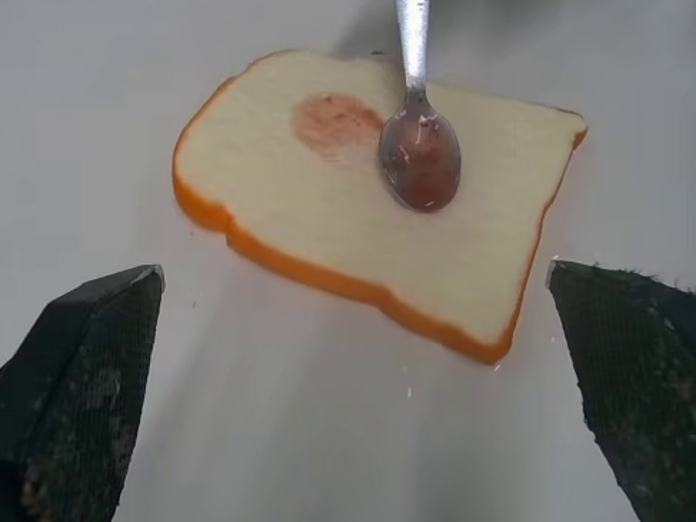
Prompt: Please report the distance between the lens and pixel (449, 265). In cm, please. No need to be exact.
Response: Roughly 18 centimetres.

Prompt: What is the true 3D distance from pixel (247, 371) to pixel (618, 163)? In cm, please. No need to be exact.
Response: Roughly 16 centimetres.

Prompt: nearer the camera? pixel (250, 512) or pixel (316, 133)
Response: Pixel (250, 512).

Prompt: By what amount is pixel (618, 163) deeper than pixel (247, 371)? In cm, please. No need to be exact.
Response: Roughly 5 centimetres.

Prompt: Given 4.5 centimetres, is pixel (675, 512) nearer the camera than that? Yes or no?
Response: No.

